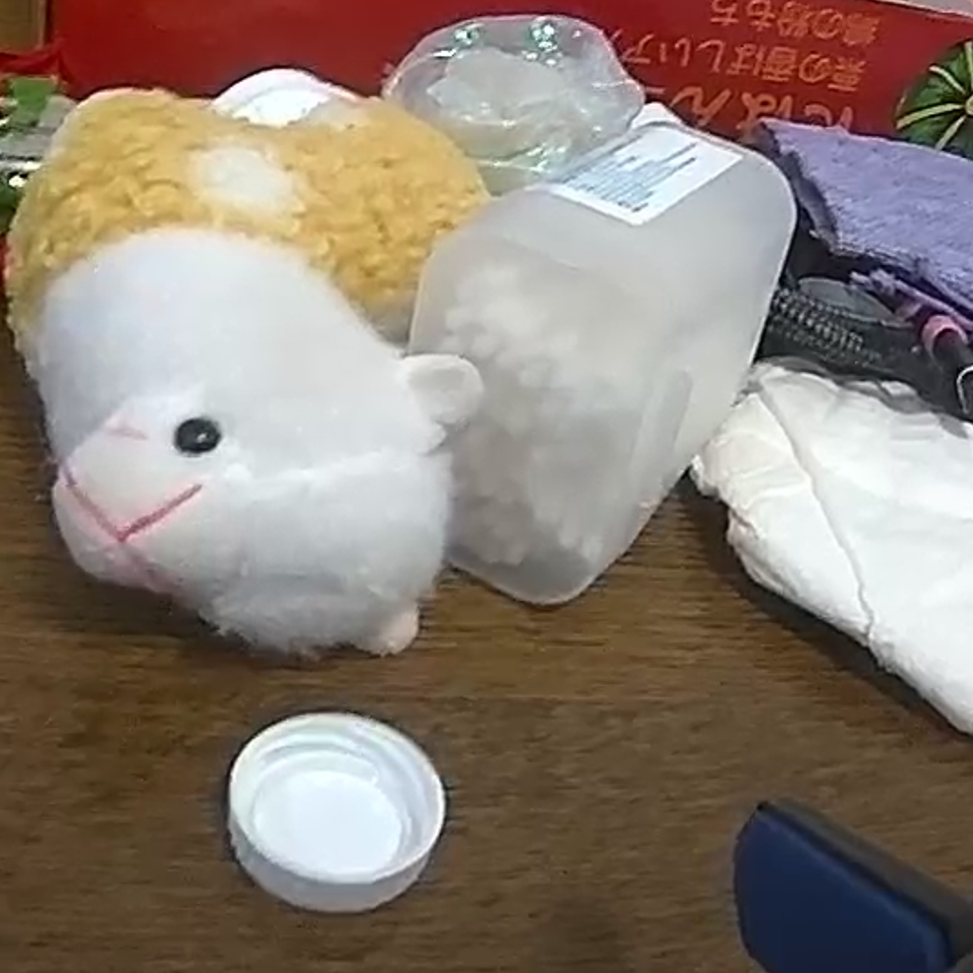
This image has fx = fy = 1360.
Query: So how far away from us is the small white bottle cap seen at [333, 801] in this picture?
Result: 0.185 metres
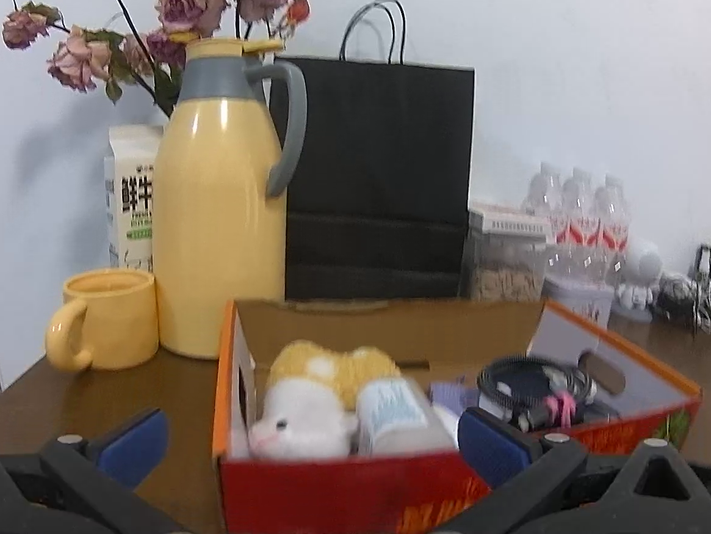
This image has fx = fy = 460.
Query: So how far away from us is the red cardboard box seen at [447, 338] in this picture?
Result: 0.434 metres
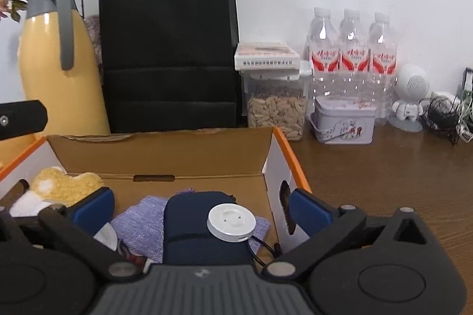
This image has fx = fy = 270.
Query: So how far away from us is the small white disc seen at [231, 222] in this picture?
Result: 0.211 metres
